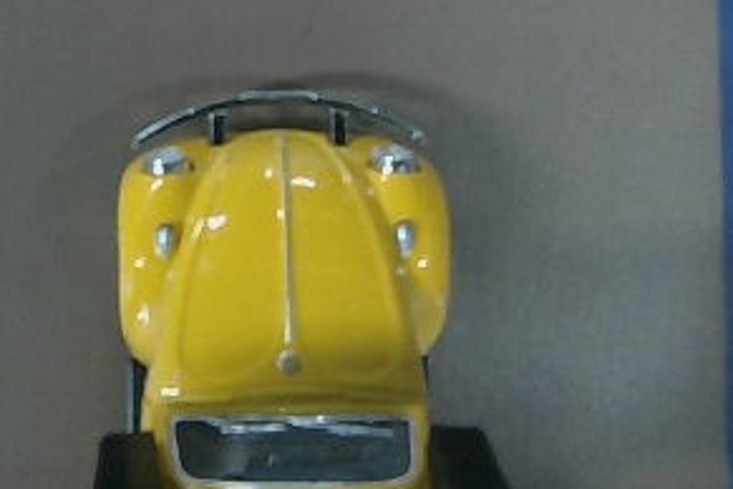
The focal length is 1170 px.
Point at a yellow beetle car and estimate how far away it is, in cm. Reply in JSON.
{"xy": [283, 245], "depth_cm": 15.3}
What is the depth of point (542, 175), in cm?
18.9
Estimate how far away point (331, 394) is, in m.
0.146
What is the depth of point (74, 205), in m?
0.188
